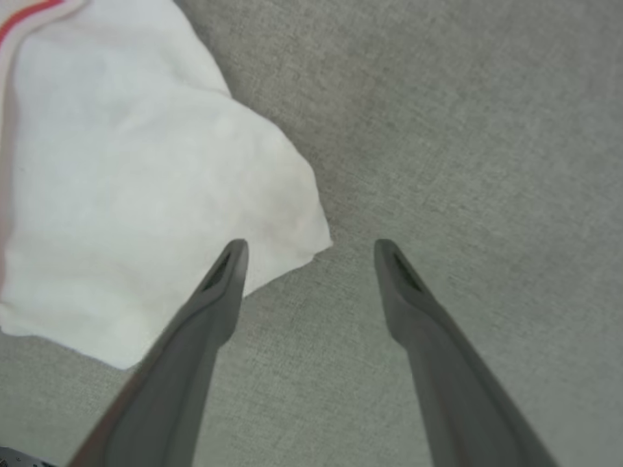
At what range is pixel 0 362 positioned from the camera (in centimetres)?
14.2

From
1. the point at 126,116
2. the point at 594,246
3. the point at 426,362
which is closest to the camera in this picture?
the point at 426,362

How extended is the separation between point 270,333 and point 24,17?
148mm

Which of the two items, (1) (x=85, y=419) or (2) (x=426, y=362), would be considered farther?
(1) (x=85, y=419)

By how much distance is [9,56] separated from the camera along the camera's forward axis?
101 millimetres

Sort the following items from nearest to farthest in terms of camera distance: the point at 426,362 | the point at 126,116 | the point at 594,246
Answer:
the point at 426,362, the point at 126,116, the point at 594,246

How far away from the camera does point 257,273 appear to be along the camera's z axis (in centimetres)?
13.5

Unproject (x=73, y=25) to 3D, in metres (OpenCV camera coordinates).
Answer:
(-0.081, -0.070, 0.101)

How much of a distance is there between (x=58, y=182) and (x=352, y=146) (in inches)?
4.49

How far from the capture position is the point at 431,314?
3.09 inches

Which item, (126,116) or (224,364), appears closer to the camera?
(126,116)

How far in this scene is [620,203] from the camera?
5.43 inches

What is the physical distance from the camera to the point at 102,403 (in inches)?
6.04

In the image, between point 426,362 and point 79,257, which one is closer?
point 426,362

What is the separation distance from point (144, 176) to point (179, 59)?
44 mm

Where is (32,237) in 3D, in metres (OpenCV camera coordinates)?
(-0.113, 0.002, 0.123)

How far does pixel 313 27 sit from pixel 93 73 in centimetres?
7.8

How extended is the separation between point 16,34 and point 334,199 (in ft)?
0.407

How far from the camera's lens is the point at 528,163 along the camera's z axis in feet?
0.419

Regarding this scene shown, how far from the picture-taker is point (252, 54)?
10.8cm

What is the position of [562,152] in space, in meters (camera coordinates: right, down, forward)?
(0.104, -0.034, 0.128)

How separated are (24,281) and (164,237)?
0.064 metres

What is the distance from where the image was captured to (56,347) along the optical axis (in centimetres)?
14.1
